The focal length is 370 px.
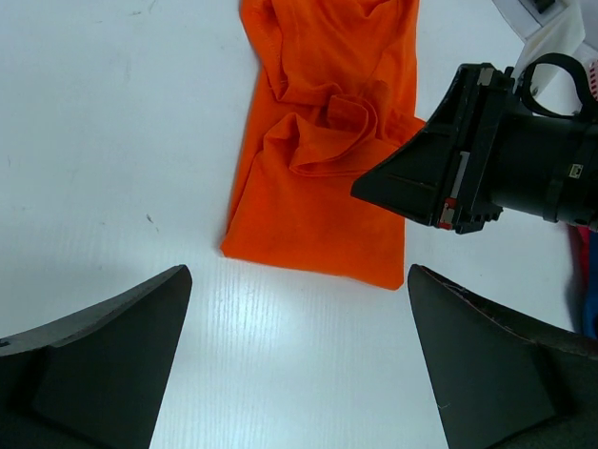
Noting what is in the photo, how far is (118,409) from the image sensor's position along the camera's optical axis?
92 millimetres

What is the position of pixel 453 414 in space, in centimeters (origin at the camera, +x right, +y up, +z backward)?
(4.4, -5.4, -10.5)

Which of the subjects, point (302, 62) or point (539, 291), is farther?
point (539, 291)

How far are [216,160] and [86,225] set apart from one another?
0.116 meters

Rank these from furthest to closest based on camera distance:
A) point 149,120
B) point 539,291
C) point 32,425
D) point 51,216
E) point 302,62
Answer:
point 539,291 > point 302,62 > point 149,120 > point 51,216 > point 32,425

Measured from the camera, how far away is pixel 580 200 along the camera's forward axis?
0.191 metres

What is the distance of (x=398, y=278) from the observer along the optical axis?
36.1 centimetres

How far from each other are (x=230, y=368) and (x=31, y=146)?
22.5 centimetres

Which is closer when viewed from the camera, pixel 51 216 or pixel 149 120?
pixel 51 216

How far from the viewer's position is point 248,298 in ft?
1.055

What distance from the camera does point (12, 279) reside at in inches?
9.96

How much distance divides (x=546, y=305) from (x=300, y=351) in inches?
14.68

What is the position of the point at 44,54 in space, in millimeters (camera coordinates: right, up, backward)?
(-192, 128, -283)

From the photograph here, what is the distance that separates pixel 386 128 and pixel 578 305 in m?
0.407

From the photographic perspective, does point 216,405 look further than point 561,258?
No

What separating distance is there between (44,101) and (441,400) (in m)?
0.321

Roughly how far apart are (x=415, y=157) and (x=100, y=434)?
0.763 ft

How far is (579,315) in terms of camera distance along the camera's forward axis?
528 millimetres

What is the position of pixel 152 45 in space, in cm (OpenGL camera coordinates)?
(-12.5, 15.3, -32.0)

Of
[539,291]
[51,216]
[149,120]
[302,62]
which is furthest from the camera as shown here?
[539,291]

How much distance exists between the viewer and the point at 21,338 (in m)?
0.077

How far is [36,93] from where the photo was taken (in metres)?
0.277

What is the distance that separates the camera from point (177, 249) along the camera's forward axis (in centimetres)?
30.3
